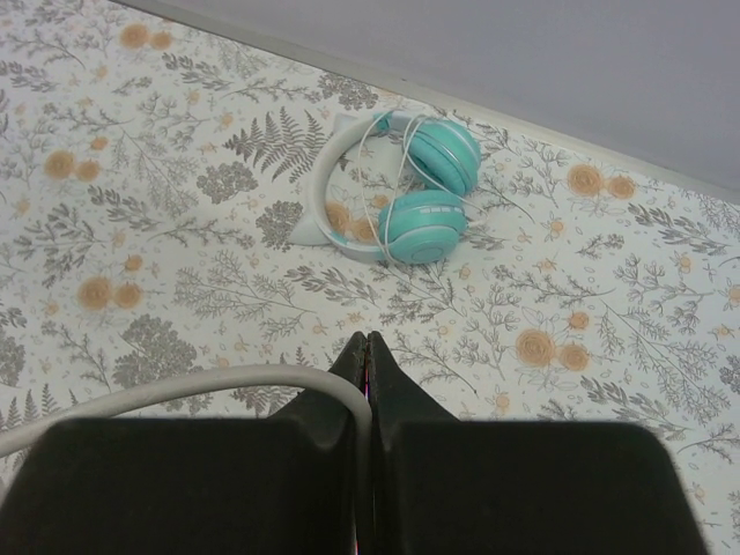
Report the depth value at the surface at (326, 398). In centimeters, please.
about 9.0 cm
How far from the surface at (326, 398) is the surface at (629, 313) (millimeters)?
about 479 mm
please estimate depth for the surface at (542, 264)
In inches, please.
about 19.5 in
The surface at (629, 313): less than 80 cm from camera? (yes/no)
yes
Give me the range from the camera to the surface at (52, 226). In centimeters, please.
about 54.8 cm
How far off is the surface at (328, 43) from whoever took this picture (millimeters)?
about 576 mm
